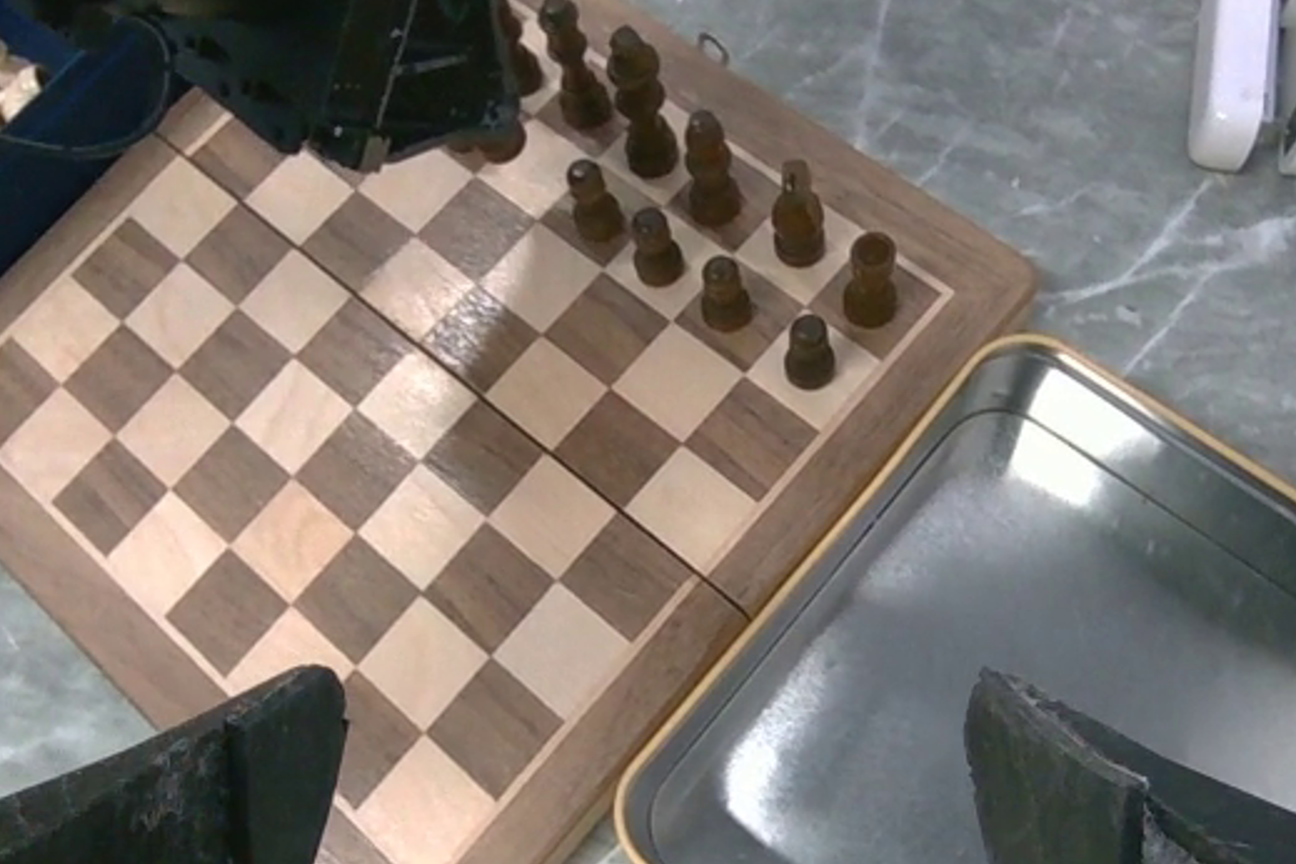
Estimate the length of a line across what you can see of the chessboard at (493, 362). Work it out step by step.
Real size ≈ 28.5 cm
Endpoints: (145, 715), (760, 93)
Size in the image = √((760 − 145)² + (715 − 93)²) = 875 px
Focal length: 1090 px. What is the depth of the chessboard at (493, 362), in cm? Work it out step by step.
Depth = focal length × real size / size in the image = 1090 × 28.5 / 875 = 35.5 cm
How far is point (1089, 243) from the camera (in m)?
0.37
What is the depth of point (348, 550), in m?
0.34
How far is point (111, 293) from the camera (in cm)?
37.8
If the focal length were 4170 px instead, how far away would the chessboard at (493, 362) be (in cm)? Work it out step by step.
Depth = focal length × real size / size in the image = 4170 × 28.5 / 875 = 135.8 cm
